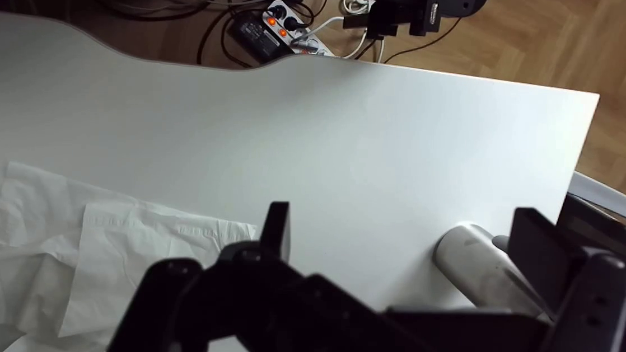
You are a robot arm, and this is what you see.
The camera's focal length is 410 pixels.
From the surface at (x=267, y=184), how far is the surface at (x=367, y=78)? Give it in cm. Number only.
19.2
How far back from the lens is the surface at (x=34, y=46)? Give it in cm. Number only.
43.9
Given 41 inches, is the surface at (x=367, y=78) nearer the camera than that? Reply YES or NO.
YES
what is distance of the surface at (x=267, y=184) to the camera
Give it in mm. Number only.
546
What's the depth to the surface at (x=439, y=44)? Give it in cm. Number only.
144.6
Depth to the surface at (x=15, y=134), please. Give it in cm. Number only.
46.0
